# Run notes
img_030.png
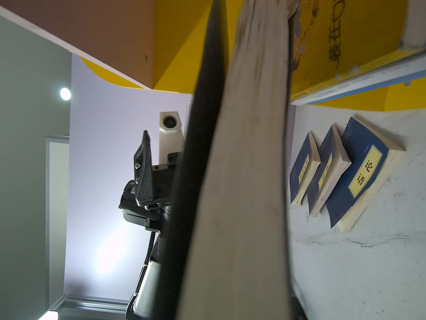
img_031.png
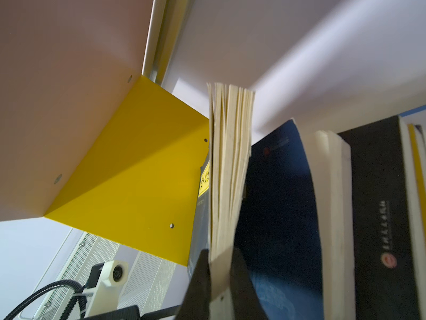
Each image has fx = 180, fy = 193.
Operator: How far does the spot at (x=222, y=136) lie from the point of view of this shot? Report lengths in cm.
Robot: It's 8.5 cm away.
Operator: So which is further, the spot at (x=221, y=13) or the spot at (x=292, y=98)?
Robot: I think the spot at (x=292, y=98).
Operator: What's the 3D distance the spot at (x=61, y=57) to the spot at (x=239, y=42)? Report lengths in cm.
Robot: Around 17.7 cm, point to point.
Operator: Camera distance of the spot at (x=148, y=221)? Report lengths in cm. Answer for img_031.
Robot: Depth: 23.0 cm.
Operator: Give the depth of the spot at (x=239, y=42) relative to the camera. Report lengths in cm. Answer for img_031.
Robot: Maybe 20.9 cm.
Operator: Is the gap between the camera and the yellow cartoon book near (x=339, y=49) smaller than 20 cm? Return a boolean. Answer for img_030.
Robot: True
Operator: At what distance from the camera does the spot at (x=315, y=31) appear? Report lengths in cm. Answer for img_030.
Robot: I'd say 16.5 cm.
